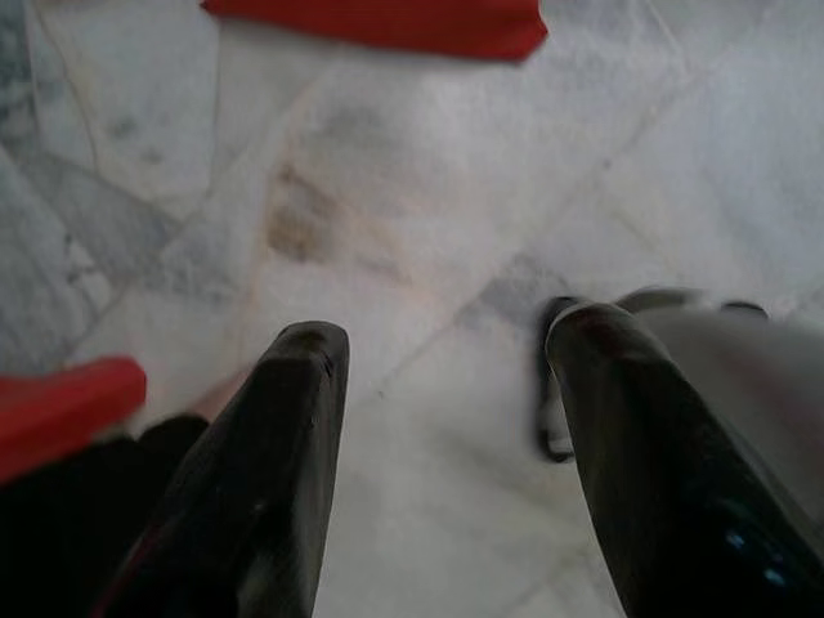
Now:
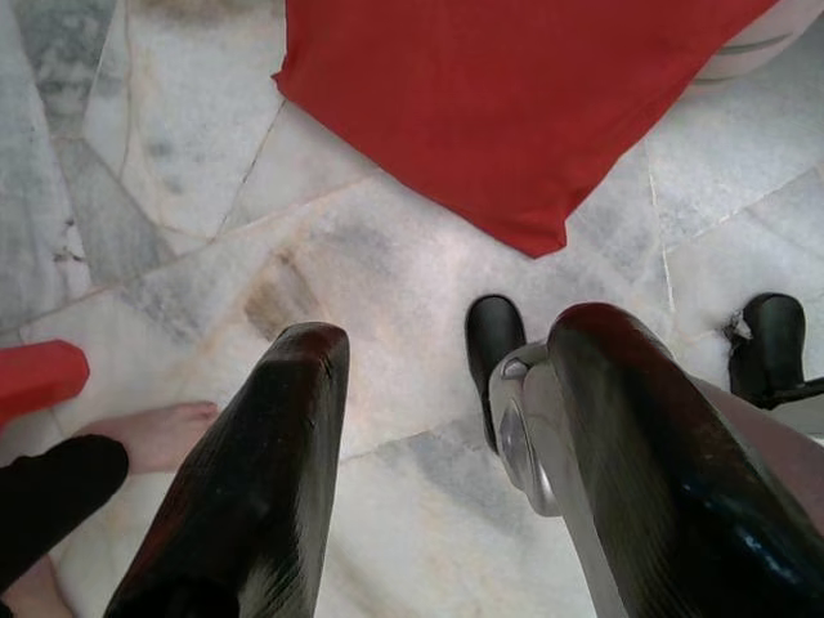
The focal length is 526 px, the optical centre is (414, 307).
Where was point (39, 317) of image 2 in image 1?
[76, 344]
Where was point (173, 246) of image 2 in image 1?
[175, 215]
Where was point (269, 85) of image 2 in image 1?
[201, 15]
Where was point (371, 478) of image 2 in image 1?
[460, 351]
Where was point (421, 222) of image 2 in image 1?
[400, 78]
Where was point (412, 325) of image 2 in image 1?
[434, 181]
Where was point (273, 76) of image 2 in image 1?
[201, 5]
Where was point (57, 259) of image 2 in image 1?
[71, 280]
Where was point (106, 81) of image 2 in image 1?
[46, 87]
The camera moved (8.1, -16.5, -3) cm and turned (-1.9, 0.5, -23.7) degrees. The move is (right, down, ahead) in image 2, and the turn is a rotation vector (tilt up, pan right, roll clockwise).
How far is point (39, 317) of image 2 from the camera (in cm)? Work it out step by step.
In image 1: (76, 344)
Lens distortion: small
Without the rotation = (76, 344) rotated by (1.9, -0.5, 23.7) degrees = (86, 186)
Parallax in y = 186 − 317 = -131 px
Pixels from centre = 186 − 307 = -121 px
Depth = (focal length × move down − pixels from centre × move ahead) / parallax = (526 × (-16.5) − (-121) × (-3)) / (-131) = (-8679 − 363) / (-131) = -9042 / (-131) = 69.0 cm
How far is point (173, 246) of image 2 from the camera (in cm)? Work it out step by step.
In image 1: (175, 215)
Lens distortion: small
Without the rotation = (175, 215) rotated by (1.9, -0.5, 23.7) degrees = (229, 106)
Parallax in y = 106 − 246 = -140 px
Pixels from centre = 106 − 307 = -201 px
Depth = (focal length × move down − pixels from centre × move ahead) / parallax = (526 × (-16.5) − (-201) × (-3)) / (-140) = (-8679 − 603) / (-140) = -9282 / (-140) = 66.3 cm
